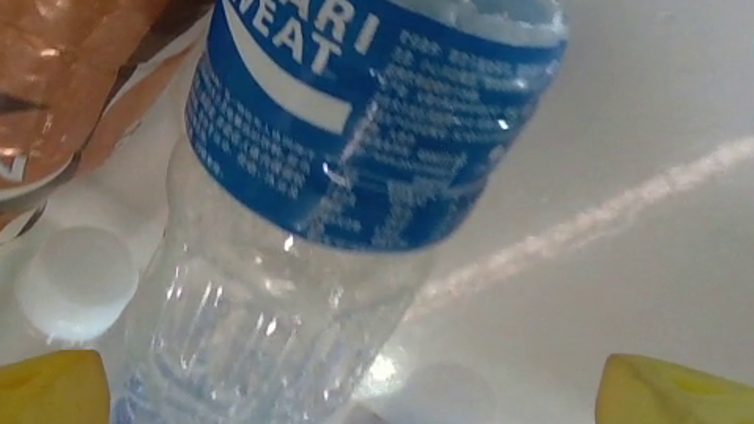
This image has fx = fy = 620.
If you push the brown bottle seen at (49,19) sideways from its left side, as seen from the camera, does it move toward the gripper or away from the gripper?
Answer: toward the gripper
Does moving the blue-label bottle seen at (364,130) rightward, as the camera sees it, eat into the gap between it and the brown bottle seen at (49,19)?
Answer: no
